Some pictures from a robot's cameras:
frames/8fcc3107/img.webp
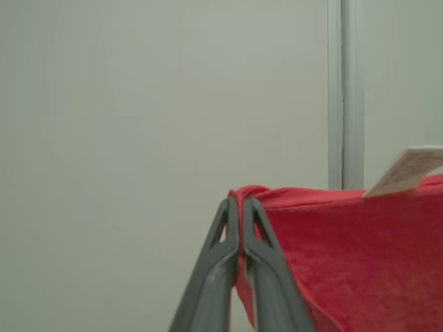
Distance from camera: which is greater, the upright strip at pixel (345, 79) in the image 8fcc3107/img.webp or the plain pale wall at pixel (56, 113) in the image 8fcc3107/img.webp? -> The upright strip.
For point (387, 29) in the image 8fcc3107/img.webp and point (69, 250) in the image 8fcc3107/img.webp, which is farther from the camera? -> Point (387, 29) in the image 8fcc3107/img.webp.
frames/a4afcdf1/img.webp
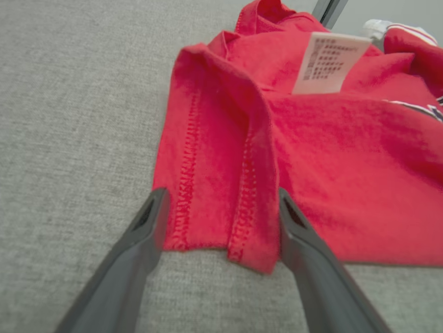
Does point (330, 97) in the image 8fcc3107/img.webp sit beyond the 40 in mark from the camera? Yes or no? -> No.
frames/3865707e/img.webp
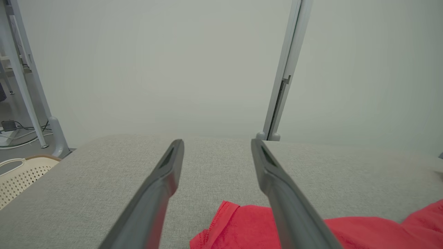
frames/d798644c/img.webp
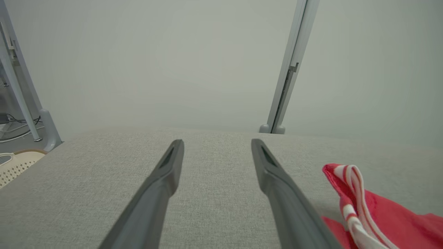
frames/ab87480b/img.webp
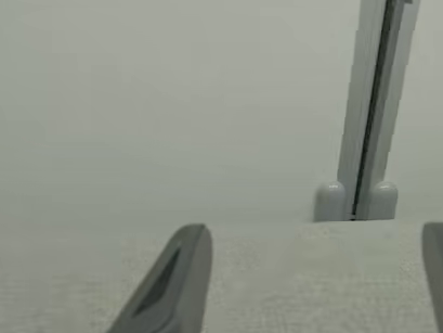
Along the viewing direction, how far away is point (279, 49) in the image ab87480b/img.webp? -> 24 in.
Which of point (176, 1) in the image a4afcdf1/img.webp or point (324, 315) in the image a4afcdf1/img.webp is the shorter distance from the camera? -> Point (324, 315) in the image a4afcdf1/img.webp.
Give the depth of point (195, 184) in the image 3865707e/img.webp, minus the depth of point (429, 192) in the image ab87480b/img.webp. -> -16 in.
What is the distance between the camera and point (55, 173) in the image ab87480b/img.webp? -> 26 in.
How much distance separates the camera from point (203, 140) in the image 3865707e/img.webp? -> 17 in.
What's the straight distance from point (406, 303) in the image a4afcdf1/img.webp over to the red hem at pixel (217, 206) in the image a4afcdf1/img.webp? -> 4 in.
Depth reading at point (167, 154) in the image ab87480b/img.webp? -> 26 in.
